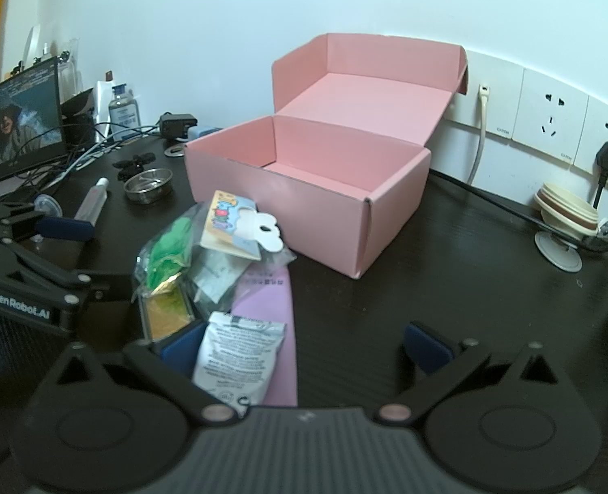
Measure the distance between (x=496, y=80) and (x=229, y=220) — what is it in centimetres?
31.0

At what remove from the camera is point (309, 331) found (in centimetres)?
16.0

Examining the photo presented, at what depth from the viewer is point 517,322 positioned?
0.157 metres

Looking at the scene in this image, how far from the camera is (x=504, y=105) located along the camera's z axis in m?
0.250

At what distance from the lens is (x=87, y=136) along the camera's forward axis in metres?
0.533

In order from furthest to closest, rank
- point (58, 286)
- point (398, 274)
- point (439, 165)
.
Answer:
1. point (439, 165)
2. point (398, 274)
3. point (58, 286)

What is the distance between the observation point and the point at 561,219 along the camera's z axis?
0.215 meters

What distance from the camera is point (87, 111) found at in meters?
0.530

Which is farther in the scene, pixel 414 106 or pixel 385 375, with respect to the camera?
pixel 414 106

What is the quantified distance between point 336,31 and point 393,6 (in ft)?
0.273

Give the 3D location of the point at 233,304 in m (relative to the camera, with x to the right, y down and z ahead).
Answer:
(-0.039, 0.031, 0.159)

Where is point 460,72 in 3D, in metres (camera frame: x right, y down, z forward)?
(0.165, -0.185, 0.247)

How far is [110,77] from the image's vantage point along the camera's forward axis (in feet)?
1.847

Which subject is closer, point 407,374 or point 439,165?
point 407,374

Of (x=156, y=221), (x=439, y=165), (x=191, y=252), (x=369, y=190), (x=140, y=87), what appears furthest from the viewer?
(x=140, y=87)

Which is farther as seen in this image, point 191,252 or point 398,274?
point 398,274

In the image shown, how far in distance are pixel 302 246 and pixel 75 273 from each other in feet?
0.478

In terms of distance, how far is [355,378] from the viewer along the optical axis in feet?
0.449

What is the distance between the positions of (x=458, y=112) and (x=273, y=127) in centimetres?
21.2

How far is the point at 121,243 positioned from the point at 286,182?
0.155 m

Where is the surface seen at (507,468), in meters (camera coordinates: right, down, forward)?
(0.036, 0.039, 0.033)

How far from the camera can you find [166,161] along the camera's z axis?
1.208ft

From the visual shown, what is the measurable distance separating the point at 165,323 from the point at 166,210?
0.471ft
